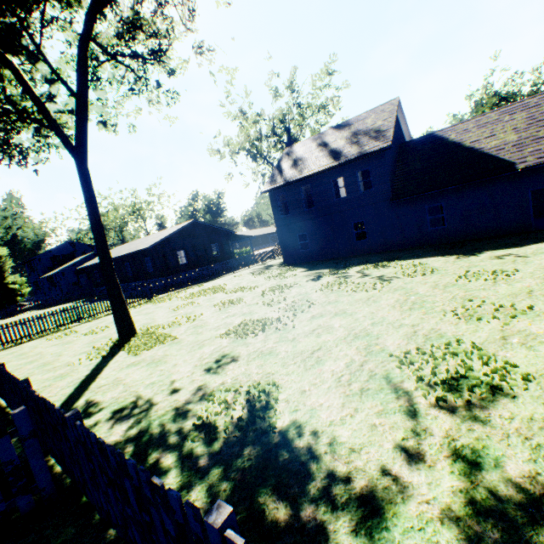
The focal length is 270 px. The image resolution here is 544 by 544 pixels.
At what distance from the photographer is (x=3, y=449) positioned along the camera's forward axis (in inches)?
129

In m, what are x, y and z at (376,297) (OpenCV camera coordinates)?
(3.57, 0.85, 9.25)

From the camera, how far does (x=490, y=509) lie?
238cm

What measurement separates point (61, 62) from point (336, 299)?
54.4ft

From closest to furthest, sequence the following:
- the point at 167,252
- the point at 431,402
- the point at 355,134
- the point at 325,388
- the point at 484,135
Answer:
the point at 431,402
the point at 325,388
the point at 484,135
the point at 355,134
the point at 167,252

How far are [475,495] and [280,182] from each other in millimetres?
23454

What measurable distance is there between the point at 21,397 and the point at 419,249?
18866 millimetres

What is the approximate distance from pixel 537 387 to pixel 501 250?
10.9m

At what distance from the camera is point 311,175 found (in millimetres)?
21406

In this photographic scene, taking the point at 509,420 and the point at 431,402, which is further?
the point at 431,402

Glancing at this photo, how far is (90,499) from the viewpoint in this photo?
3293mm

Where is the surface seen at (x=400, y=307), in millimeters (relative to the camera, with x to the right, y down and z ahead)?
(3688, 1010, 7789)

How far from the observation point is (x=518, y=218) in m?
15.2

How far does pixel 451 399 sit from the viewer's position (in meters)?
3.79

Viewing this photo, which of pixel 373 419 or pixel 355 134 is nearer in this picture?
pixel 373 419

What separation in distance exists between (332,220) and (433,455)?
782 inches

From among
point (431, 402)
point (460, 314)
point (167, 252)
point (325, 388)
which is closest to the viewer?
point (431, 402)

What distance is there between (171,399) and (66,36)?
16.8 m

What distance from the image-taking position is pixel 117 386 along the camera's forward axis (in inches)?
263

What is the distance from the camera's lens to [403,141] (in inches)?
930

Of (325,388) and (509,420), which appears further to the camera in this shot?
(325,388)

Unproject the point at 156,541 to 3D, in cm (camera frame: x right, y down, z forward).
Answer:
(-89, 209, 211)

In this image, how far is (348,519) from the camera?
2555 mm
